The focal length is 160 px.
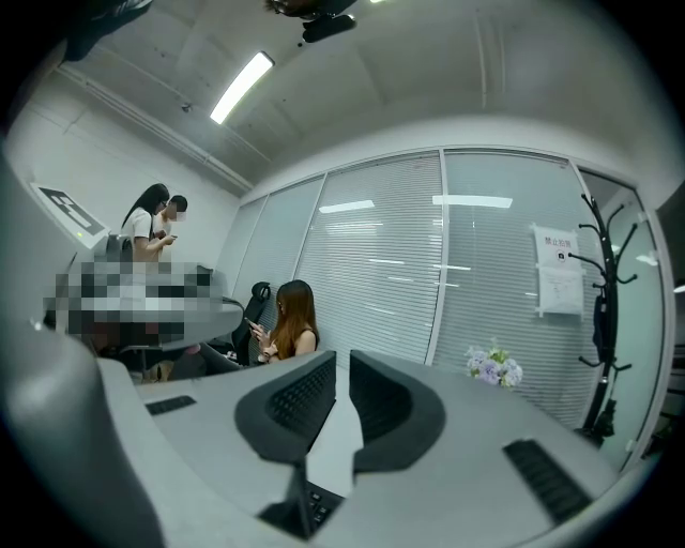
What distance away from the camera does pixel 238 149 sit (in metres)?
2.041

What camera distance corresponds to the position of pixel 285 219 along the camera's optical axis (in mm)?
1566

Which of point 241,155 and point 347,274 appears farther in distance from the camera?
point 241,155

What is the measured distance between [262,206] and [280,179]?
1.433 ft

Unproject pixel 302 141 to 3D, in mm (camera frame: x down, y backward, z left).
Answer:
(-1936, -1972, 608)

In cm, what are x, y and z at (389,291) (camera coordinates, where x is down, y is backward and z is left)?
(11.1, -86.7, -25.4)

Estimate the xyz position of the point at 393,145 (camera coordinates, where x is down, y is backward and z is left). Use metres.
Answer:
(-1.055, -1.103, -0.417)

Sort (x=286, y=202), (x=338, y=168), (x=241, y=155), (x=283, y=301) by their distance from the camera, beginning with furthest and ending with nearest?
(x=241, y=155) > (x=286, y=202) > (x=338, y=168) > (x=283, y=301)

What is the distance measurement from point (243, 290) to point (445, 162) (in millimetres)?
2222

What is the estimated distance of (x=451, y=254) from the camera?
745 millimetres

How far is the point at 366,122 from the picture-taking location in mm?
1369

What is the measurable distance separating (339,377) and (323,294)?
0.529 m

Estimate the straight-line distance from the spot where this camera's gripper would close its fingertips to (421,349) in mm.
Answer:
791

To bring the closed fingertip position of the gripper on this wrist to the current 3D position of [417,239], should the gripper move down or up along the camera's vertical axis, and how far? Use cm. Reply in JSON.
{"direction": "up", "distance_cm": 23.7}

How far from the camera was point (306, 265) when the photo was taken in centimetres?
123.7

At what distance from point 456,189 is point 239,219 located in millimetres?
2905

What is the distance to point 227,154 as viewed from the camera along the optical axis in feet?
7.125

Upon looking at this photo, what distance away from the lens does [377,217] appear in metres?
1.027

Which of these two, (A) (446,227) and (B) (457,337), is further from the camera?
(A) (446,227)

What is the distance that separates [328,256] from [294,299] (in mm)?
423

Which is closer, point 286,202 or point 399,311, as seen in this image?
point 399,311

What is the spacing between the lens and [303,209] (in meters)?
1.460

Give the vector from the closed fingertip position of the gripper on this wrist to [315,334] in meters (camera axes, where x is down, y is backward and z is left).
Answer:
(0.310, -0.776, 0.154)

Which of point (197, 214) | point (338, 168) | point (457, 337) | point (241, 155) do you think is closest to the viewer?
point (457, 337)

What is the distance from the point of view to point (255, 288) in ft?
4.345

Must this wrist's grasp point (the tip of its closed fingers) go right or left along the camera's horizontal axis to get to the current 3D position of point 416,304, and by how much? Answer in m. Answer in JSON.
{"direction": "right", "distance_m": 0.386}

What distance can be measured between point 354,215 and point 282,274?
0.789 m
